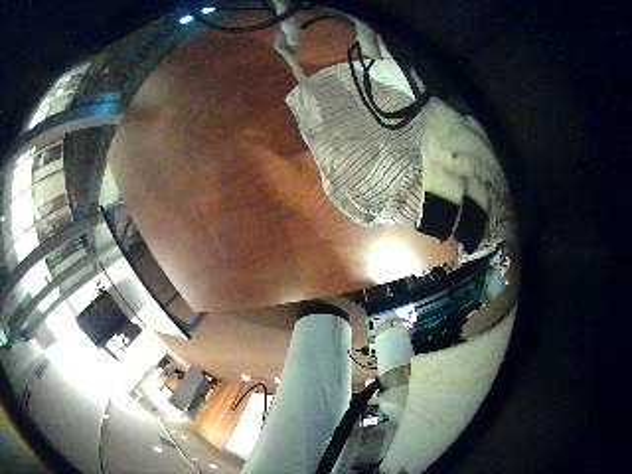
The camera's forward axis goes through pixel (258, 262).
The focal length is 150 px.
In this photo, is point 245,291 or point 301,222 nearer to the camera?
point 301,222

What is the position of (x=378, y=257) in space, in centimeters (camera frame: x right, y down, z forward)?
(17.7, -0.7, 17.9)

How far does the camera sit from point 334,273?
218 mm

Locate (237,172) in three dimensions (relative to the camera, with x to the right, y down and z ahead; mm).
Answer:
(-28, -131, 194)

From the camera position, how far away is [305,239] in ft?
0.691

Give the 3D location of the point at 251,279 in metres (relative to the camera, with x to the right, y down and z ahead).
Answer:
(-0.011, 0.033, 0.288)

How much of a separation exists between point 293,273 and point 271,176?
0.155m

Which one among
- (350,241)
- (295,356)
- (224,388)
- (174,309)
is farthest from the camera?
(224,388)

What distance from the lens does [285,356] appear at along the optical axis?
72.19 inches

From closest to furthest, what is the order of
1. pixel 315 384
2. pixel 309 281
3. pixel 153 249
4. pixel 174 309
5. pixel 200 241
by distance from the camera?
pixel 309 281, pixel 200 241, pixel 153 249, pixel 315 384, pixel 174 309

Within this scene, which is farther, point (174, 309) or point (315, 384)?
point (174, 309)

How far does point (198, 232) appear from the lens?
0.277 metres

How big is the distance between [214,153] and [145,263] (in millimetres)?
2417

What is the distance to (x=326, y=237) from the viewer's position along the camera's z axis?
197 mm

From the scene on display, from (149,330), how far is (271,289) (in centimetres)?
679.8

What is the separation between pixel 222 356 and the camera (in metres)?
2.756

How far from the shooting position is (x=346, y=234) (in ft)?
0.600

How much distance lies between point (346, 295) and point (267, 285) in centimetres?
99.7

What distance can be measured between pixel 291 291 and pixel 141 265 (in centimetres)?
249.9

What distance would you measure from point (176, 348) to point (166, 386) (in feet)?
11.522

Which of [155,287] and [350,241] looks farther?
[155,287]

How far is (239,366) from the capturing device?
271.0 cm

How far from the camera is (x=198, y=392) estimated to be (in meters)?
3.785
